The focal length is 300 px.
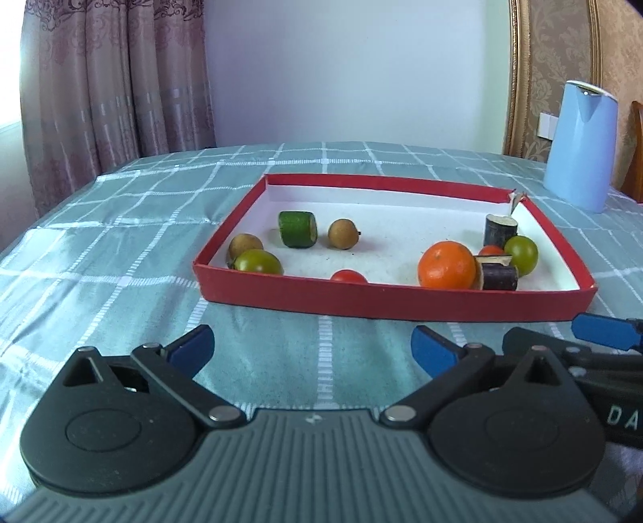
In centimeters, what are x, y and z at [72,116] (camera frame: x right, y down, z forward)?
(-71.5, -41.0, 60.3)

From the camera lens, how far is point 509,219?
0.813ft

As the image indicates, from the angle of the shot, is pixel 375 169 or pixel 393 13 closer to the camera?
pixel 375 169

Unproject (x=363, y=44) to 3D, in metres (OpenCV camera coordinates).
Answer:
(0.185, -0.776, 0.899)

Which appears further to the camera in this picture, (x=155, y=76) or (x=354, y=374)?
(x=155, y=76)

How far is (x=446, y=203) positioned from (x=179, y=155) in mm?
573

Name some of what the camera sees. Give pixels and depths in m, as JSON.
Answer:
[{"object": "orange", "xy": [446, 265], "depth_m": 0.191}, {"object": "tablecloth", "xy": [120, 257], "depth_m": 0.263}, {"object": "matt red cardboard tray", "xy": [385, 300], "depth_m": 0.183}]

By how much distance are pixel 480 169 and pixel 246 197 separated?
448 millimetres

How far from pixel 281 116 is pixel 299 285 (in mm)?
1126

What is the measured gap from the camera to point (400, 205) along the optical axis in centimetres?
33.6

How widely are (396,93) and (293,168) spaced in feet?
2.496

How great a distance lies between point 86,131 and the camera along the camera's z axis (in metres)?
0.645

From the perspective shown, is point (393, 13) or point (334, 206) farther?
point (393, 13)

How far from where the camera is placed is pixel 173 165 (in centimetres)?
50.4

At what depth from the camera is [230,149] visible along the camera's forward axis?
24.36 inches

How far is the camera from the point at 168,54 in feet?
2.906

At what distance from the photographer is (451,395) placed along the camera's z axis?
6.3 cm

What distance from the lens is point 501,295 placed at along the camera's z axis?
16.6 cm
